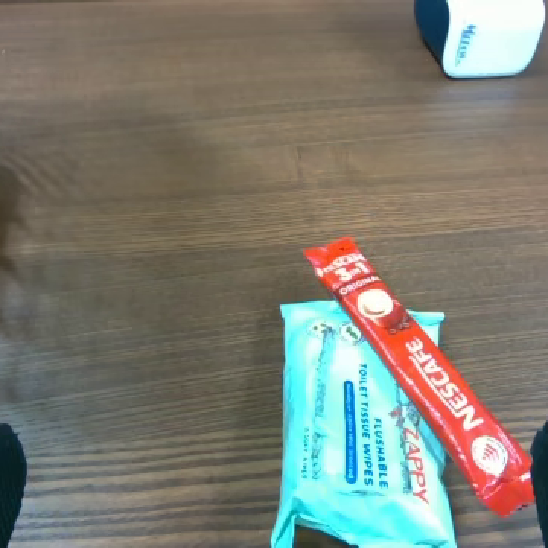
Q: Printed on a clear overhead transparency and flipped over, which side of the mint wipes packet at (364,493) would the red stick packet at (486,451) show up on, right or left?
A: left
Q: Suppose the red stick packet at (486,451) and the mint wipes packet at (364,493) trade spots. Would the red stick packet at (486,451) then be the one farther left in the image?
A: yes
